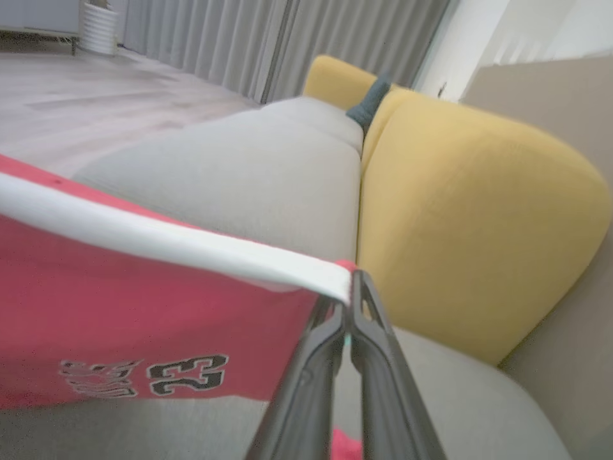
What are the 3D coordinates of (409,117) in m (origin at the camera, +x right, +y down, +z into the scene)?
(0.303, -0.329, 0.920)

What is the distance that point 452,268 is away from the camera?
47.2cm

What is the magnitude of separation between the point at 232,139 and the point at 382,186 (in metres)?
0.443

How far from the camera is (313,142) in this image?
4.111ft

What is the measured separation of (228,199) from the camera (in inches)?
25.02

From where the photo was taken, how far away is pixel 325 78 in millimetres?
2612

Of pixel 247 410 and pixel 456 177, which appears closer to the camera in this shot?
pixel 247 410

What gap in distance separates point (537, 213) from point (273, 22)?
3.547 m

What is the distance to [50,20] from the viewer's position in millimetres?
2379

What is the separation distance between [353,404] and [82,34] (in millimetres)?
3512

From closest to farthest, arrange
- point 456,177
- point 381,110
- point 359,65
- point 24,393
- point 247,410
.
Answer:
1. point 24,393
2. point 247,410
3. point 456,177
4. point 381,110
5. point 359,65

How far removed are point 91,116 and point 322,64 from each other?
1671 mm

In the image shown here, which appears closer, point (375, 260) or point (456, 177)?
point (456, 177)

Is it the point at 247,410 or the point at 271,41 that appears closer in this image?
the point at 247,410

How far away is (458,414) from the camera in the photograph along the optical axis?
1.056 ft

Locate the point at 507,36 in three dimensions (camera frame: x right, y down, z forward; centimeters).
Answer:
(92.2, -89.2, 138.9)

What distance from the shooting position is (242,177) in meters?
0.715

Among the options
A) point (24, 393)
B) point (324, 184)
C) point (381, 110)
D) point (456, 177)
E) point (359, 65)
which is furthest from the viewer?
point (359, 65)

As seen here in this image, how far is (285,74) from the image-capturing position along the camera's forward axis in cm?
348.5

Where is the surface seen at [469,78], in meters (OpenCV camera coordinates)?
(0.807, -0.755, 1.525)

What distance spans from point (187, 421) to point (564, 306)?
58.0 centimetres

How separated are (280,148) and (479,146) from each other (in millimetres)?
682

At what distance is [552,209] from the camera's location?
0.412 m
